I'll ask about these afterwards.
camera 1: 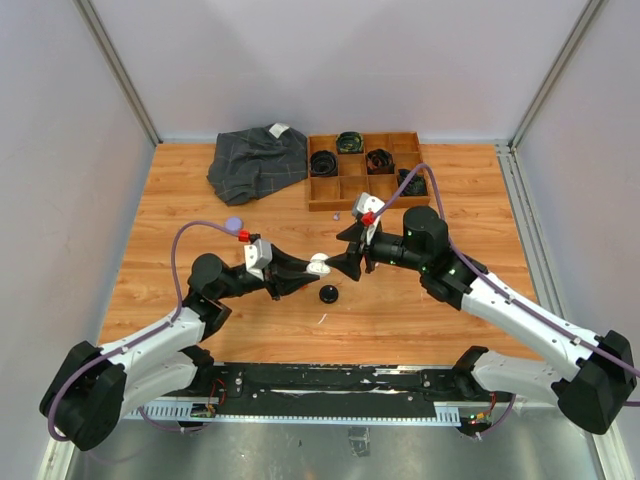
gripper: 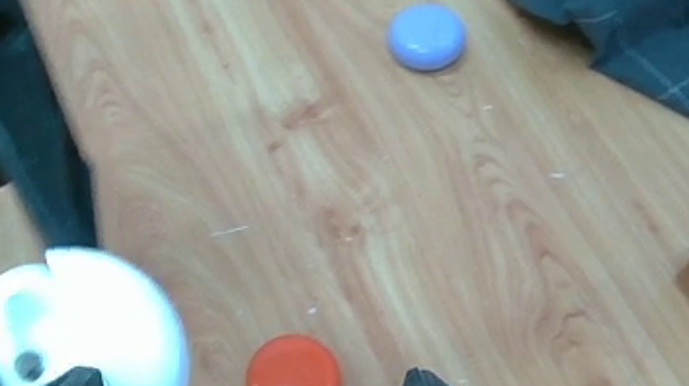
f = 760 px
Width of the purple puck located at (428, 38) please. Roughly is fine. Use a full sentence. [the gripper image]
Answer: For the purple puck located at (428, 38), the width is 52 mm.
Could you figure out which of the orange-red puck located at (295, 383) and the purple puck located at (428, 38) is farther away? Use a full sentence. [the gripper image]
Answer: From the camera's viewpoint, the farther of the orange-red puck located at (295, 383) and the purple puck located at (428, 38) is the purple puck.
